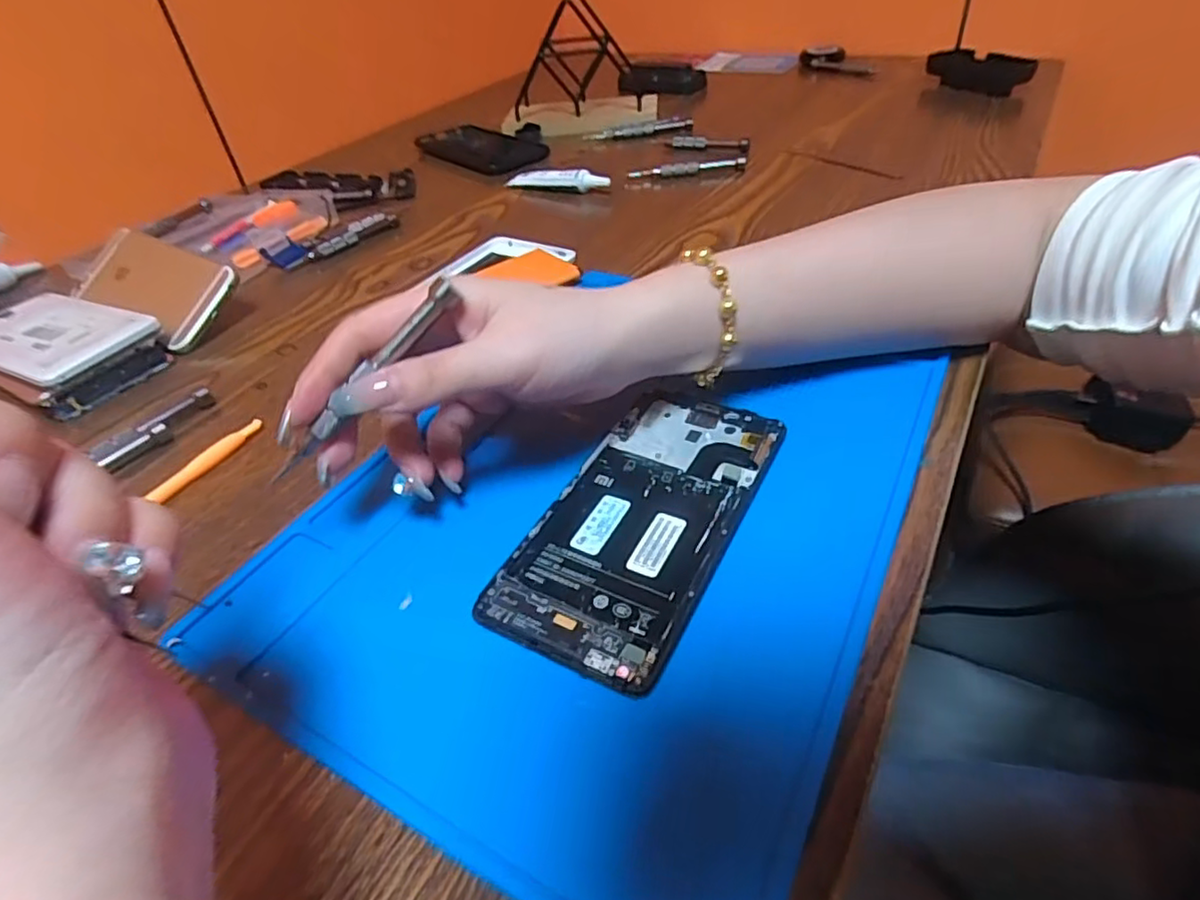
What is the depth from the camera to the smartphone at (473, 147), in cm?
69.3
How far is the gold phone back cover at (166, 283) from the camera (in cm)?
44.4
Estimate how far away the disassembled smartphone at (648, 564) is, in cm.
26.6
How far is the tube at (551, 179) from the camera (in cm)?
57.9
